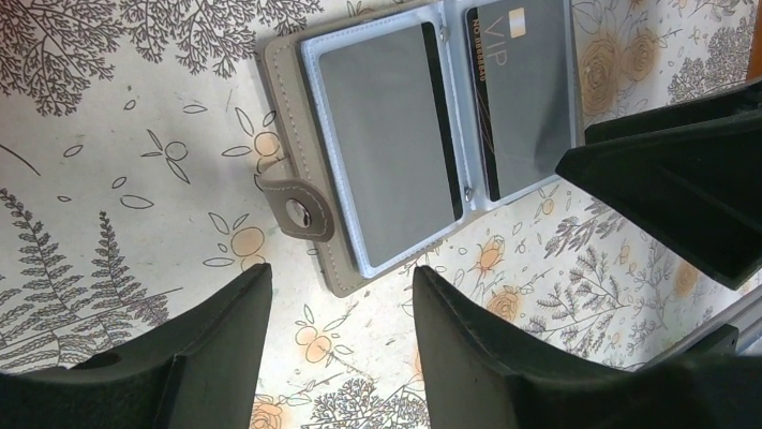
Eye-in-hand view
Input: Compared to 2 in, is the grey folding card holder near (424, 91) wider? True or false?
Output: true
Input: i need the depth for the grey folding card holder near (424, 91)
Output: 7.1 in
